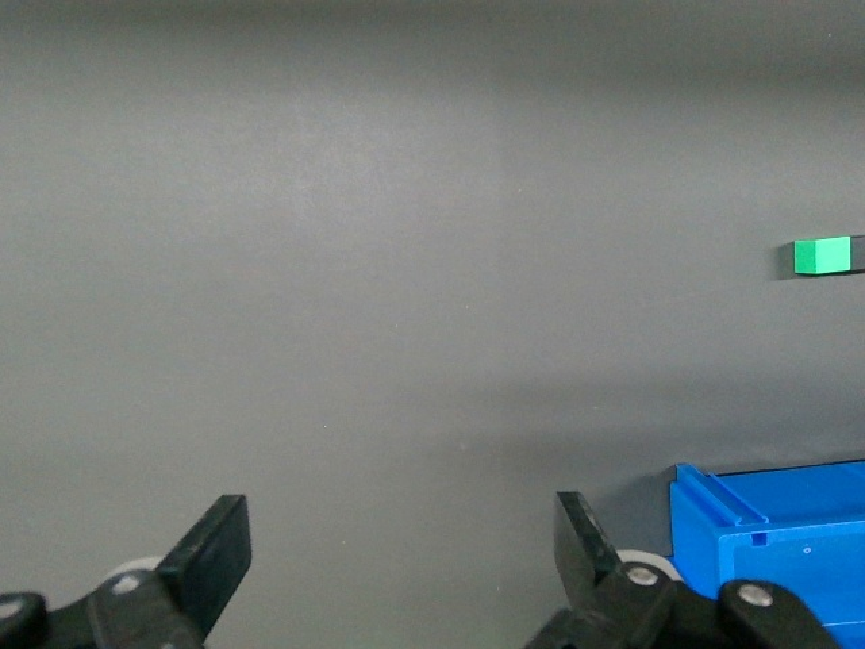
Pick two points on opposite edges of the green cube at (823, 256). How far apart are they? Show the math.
Physical size ≈ 3.4 cm
Opposite edges: (822, 239), (824, 273)
Apparent size = √((824 - 822)² + (273 - 239)²) = 34 px
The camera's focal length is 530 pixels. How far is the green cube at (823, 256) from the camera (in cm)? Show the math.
Depth = focal length × physical size / apparent size = 530 × 3.4 / 34 = 53.0 cm
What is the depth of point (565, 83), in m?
0.543
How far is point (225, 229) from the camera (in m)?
0.570
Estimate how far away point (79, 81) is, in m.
0.548
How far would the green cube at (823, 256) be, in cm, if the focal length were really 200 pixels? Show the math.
Depth = focal length × physical size / apparent size = 200 × 3.4 / 34 = 20.0 cm
